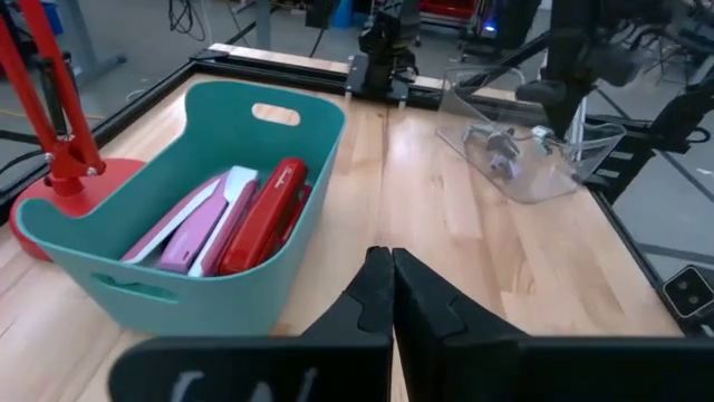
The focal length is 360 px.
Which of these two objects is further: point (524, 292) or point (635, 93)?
point (635, 93)

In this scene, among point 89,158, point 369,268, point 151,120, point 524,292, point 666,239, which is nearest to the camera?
point 369,268

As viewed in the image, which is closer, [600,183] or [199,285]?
[199,285]

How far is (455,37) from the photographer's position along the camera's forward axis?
441.3 centimetres

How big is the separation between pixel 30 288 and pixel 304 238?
0.247m

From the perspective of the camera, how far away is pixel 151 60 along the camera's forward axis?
110.24 inches

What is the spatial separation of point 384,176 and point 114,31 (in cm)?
369.2

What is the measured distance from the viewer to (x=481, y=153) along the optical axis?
563mm

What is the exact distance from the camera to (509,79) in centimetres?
67.5

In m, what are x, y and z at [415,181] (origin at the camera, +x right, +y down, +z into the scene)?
(0.081, -0.033, 0.526)

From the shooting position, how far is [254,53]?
0.832 m

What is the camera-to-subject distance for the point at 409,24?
2.071ft

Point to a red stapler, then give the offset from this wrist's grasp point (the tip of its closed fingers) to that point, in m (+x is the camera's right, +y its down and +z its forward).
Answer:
(262, 212), offset (-0.105, -0.011, 0.242)

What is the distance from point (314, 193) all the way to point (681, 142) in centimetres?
83.0

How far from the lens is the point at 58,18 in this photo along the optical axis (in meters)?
2.339

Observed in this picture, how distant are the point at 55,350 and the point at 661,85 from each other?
5.347m

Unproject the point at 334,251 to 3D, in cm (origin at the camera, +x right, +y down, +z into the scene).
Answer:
(-2.9, 5.2, 39.8)

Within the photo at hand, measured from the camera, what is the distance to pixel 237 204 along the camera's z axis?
0.382m
